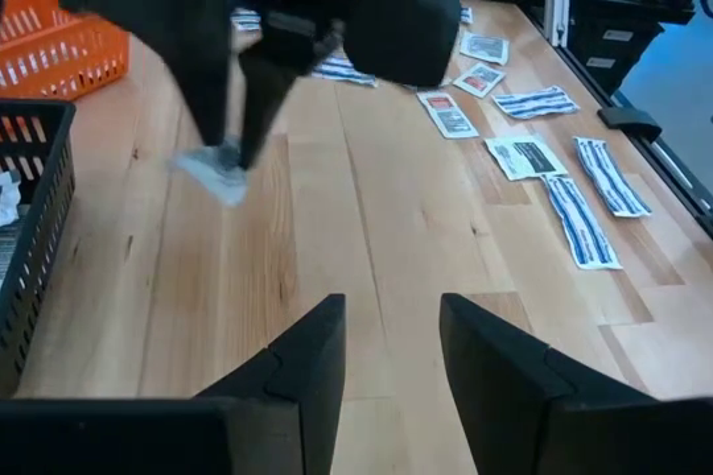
Operator: Are my finger tips less than 170 millimeters off from the black basket at pixel 5,133? Yes or no?
Robot: No.
Operator: Please report the left/right offset of the thin white packet strip at pixel 625,203 from the gripper.
Robot: Right 202 millimeters.
Operator: How far forward of the tool tip is the thin white packet strip at pixel 625,203, along the tool axis?
Robot: ~231 millimeters.
